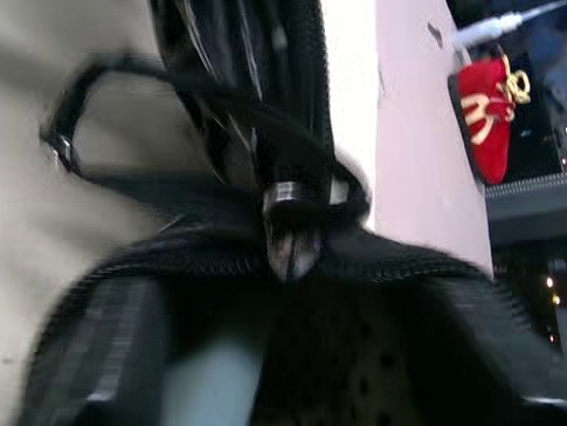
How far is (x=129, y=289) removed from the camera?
60 mm

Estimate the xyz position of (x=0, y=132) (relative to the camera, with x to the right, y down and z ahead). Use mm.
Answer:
(-80, -23, 123)

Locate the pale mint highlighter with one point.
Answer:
(209, 403)

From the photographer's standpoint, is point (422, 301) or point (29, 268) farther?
point (29, 268)

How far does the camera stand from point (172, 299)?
0.221ft

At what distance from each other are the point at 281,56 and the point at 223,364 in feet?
0.173

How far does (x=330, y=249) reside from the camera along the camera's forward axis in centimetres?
7.6

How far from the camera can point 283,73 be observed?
8.0 centimetres

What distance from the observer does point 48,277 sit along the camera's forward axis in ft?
0.416

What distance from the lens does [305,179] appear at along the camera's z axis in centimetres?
7.6

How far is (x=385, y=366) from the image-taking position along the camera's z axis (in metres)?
0.072

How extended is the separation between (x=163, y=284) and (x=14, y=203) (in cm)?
8.2

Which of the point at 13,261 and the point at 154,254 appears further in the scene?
the point at 13,261

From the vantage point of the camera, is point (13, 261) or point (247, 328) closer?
point (247, 328)

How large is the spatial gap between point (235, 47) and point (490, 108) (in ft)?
2.246

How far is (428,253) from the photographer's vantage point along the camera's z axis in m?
0.073

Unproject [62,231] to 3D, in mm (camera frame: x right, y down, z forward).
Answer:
(-66, 5, 132)

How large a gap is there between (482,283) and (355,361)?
0.92 inches
